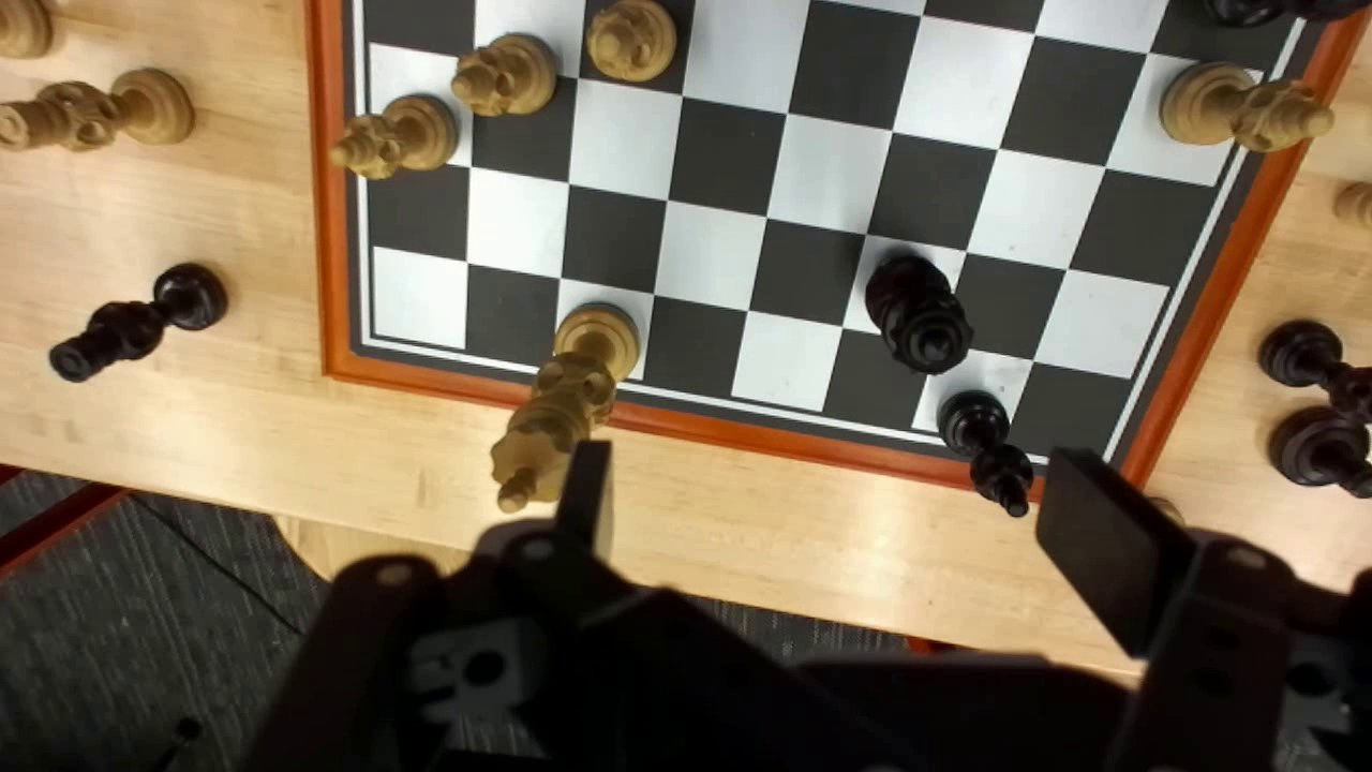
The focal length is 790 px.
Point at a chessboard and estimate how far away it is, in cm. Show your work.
Location: (825, 165)
Edges: (319, 242), (1259, 242)
Size in pixels = 1259 − 319 = 940 px
Physical size ≈ 38.2 cm
Depth = focal length × physical size ÷ size in pixels = 790 × 38.2 ÷ 940 = 32.1 cm
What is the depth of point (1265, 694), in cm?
8.2
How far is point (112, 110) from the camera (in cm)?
29.6
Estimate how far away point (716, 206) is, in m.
0.313
